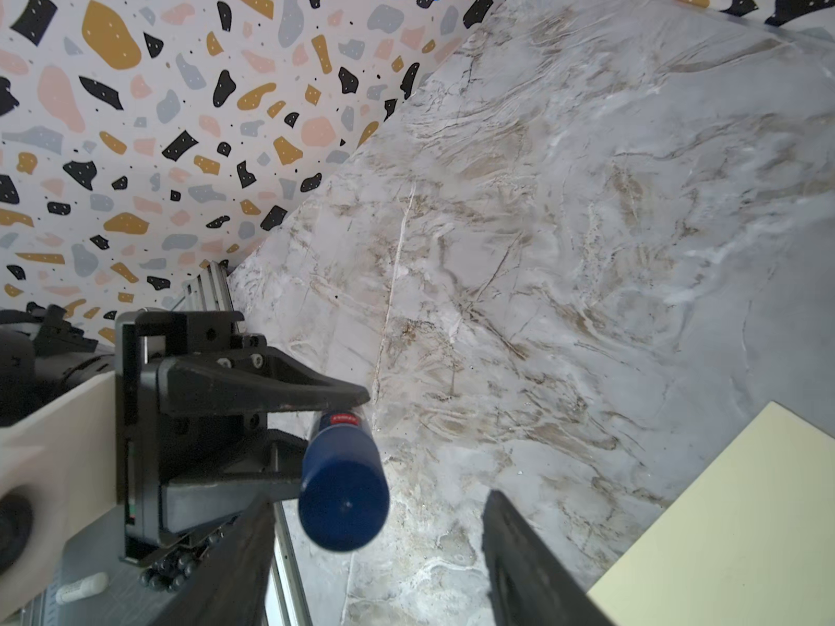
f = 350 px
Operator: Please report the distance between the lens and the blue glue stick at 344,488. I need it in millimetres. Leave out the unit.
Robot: 101
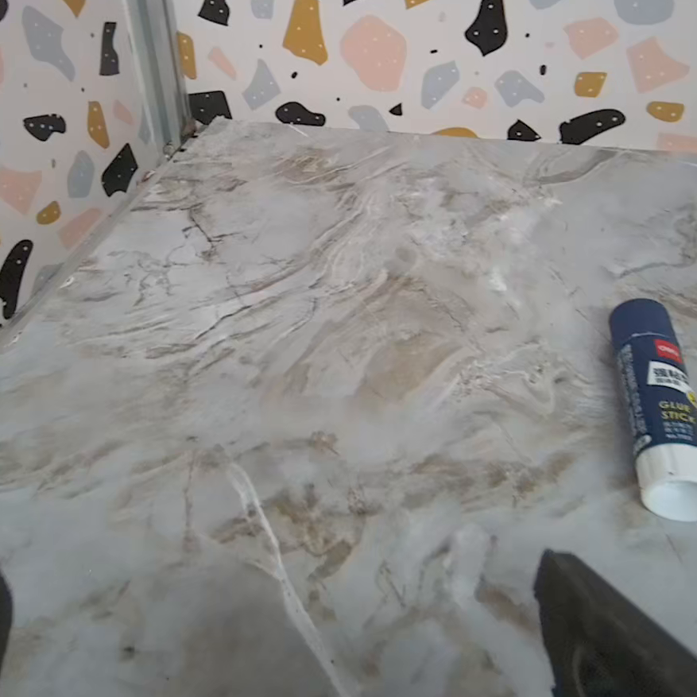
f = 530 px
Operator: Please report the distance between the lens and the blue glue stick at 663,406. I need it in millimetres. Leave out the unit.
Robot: 213
